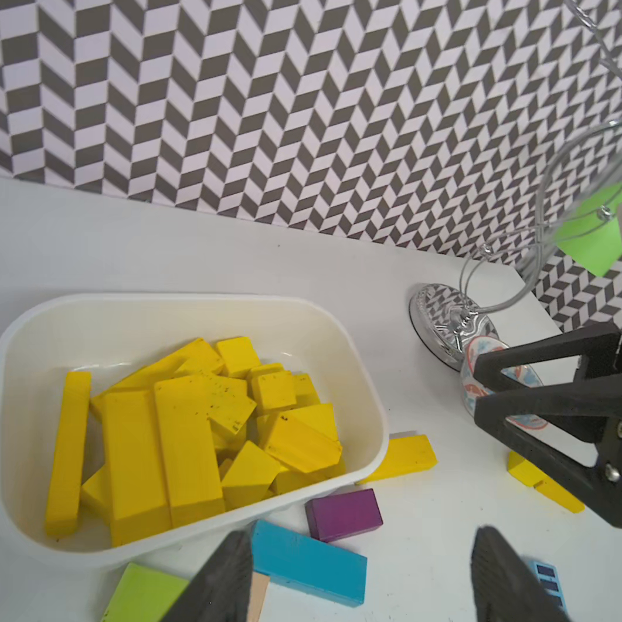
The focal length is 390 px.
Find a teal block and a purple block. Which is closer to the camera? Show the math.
Teal block: pixel (308, 561), depth ≈ 28.3 cm
Purple block: pixel (345, 514), depth ≈ 32.0 cm
Comparison: 28.3 < 32.0
Answer: teal block
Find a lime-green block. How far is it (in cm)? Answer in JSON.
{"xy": [143, 597], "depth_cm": 22.9}
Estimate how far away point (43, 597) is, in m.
0.219
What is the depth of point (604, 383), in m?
0.175
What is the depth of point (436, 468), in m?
0.410
